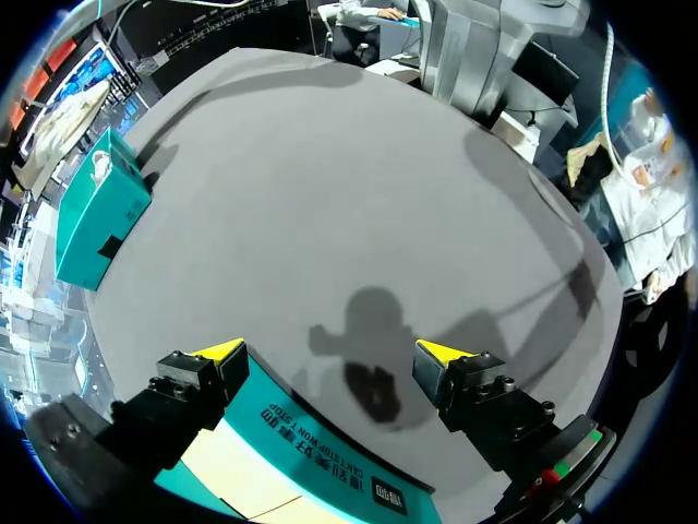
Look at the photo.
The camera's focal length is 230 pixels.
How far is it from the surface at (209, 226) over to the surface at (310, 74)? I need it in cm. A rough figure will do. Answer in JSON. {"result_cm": 47}
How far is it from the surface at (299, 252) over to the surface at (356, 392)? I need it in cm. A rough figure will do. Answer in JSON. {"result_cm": 20}
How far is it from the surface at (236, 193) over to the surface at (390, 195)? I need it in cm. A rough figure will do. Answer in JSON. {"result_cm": 26}
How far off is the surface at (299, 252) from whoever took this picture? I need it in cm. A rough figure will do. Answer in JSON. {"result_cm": 32}
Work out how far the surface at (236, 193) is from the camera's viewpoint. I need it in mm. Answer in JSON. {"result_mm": 354}
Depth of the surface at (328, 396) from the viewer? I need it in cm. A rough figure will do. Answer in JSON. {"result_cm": 26}
